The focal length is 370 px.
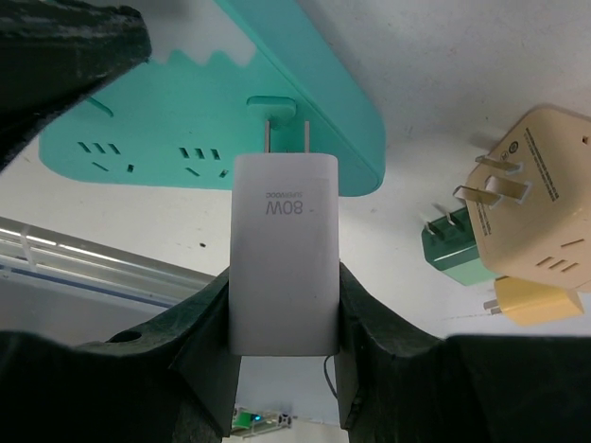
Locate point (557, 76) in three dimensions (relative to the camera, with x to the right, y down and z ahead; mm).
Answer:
(104, -58, 145)

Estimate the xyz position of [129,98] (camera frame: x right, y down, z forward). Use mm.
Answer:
(-55, -41, 124)

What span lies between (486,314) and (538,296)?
8.7 cm

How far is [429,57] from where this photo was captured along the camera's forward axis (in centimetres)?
14.4

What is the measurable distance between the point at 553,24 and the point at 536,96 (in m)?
0.030

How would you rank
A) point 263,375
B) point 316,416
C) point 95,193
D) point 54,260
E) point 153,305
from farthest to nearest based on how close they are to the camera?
point 316,416 > point 263,375 > point 153,305 > point 54,260 > point 95,193

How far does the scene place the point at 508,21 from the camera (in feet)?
0.428

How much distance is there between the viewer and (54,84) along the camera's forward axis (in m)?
0.072

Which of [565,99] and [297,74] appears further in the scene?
[565,99]

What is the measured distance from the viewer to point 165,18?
3.76 inches

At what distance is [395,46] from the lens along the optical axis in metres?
0.142

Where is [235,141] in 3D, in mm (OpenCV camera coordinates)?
(-22, -30, 141)

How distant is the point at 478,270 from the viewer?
0.710ft

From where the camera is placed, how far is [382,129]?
0.535 feet

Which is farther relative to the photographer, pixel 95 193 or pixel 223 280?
pixel 95 193

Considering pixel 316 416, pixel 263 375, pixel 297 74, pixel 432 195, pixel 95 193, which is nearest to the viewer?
pixel 297 74

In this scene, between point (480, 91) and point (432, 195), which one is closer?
point (480, 91)

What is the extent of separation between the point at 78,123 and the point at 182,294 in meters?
0.225

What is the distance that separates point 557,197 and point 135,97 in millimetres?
152

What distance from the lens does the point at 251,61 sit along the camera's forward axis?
10.6 centimetres

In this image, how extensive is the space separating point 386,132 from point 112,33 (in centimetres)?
12.9

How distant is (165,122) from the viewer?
0.440ft

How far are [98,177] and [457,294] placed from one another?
268mm
